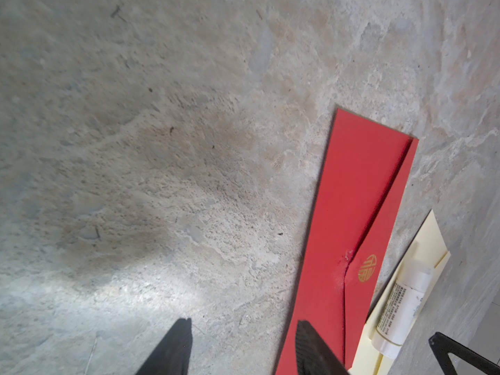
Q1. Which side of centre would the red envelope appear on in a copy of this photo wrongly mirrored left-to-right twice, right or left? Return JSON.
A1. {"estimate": "right"}

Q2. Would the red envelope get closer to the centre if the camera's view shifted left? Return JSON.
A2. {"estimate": "no"}

